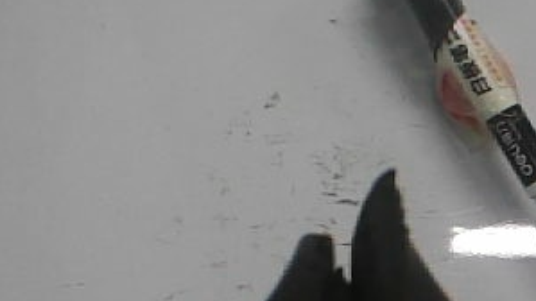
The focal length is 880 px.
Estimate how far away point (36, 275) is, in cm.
33.8
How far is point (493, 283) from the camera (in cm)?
33.2
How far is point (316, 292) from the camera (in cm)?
9.4
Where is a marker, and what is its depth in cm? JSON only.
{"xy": [474, 76], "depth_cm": 32.4}
